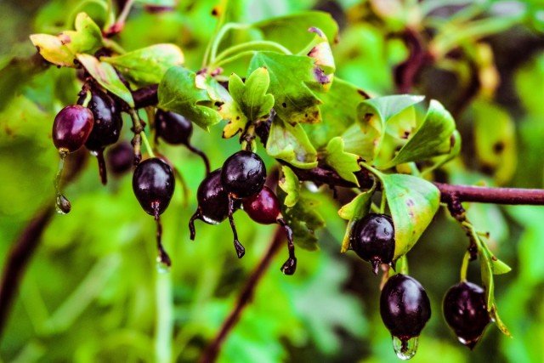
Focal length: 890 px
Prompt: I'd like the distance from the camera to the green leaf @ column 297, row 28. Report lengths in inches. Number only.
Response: 7.3

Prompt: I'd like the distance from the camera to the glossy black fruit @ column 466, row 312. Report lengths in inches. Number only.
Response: 5.9

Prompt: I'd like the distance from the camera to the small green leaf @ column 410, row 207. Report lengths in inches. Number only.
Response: 5.4

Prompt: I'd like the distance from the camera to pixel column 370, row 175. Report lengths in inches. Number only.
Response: 5.7

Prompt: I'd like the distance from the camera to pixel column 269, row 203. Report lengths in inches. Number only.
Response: 5.5

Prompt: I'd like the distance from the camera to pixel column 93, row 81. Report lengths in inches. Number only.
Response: 5.6

